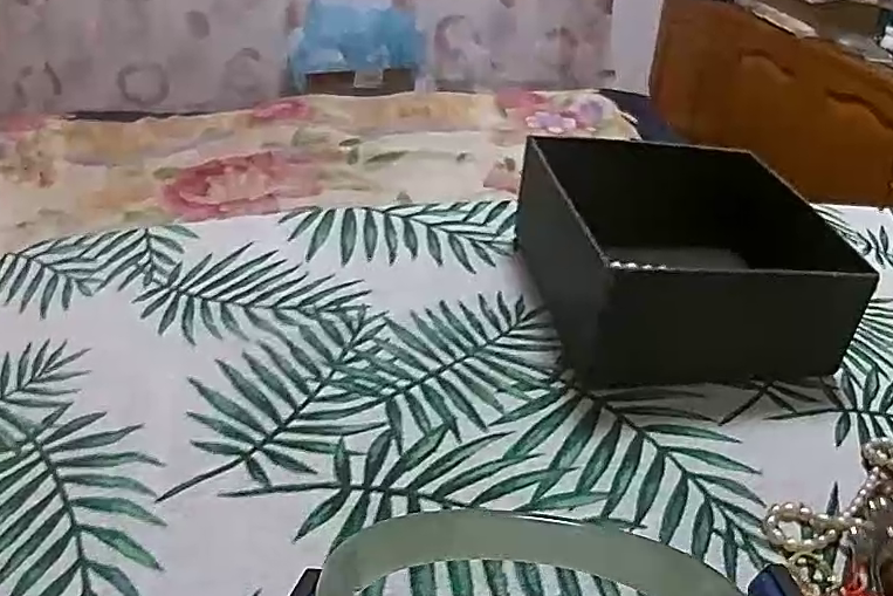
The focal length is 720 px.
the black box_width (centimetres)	15.6
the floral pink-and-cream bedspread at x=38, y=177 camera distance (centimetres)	94.7
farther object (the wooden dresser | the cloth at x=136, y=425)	wooden dresser
